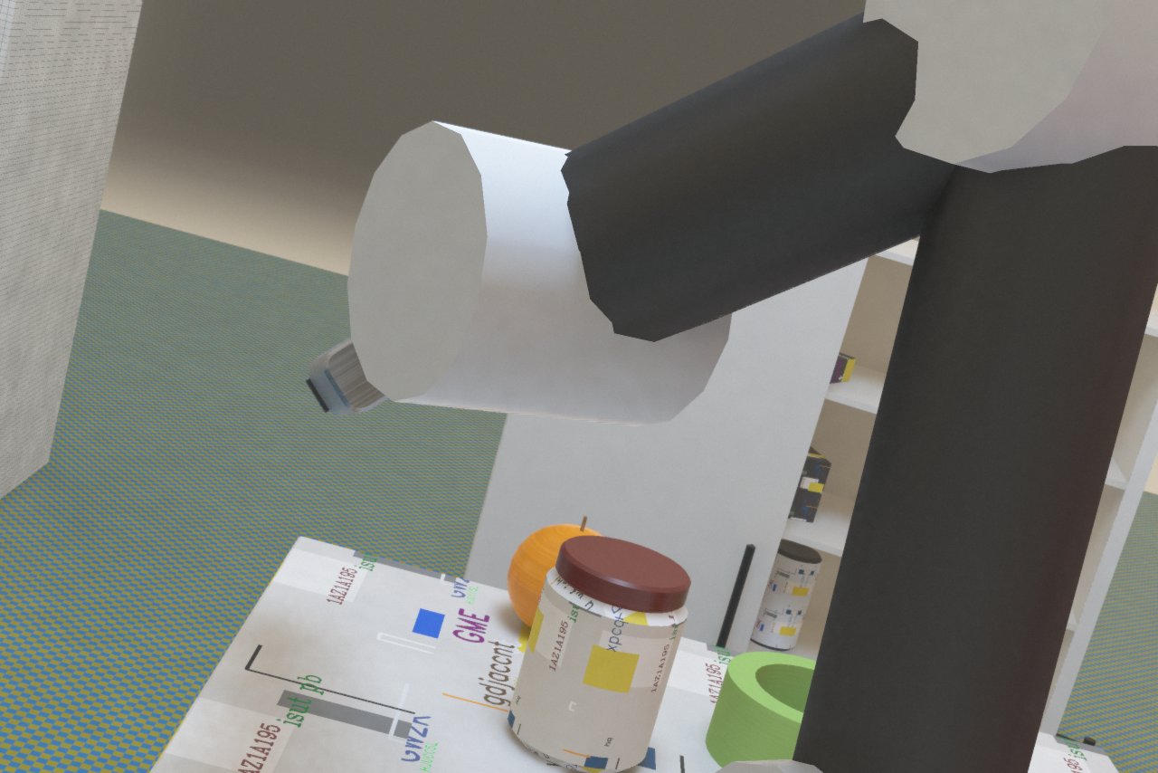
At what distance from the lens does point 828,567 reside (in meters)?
2.129

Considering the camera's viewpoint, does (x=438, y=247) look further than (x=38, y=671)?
No

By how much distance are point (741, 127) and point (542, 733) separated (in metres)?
0.483

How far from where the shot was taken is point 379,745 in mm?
871

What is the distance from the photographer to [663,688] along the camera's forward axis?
0.913 m

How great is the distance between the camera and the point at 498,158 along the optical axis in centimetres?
52.7

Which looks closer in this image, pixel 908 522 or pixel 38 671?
pixel 908 522

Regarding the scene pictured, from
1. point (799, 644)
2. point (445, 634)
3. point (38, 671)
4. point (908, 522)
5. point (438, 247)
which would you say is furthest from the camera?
point (38, 671)

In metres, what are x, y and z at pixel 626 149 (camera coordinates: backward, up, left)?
(-0.528, 0.075, -0.015)

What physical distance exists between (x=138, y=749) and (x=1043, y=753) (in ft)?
4.269

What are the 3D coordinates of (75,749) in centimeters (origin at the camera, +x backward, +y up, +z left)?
(-202.8, -44.4, 61.7)

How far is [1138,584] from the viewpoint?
4227 mm

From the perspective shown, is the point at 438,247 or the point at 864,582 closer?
the point at 864,582

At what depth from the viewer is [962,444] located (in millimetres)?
477

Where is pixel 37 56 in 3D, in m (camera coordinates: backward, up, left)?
(-2.344, 0.467, 0.767)

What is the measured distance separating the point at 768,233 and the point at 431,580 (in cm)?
66.2

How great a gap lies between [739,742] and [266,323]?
362.8 cm

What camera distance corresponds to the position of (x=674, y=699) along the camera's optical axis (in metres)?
1.038

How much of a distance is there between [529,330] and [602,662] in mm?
397

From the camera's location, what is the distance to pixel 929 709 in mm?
484

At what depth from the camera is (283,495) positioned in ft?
10.282

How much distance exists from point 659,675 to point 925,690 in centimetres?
42.7

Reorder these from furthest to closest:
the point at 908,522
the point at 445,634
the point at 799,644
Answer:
the point at 799,644
the point at 445,634
the point at 908,522
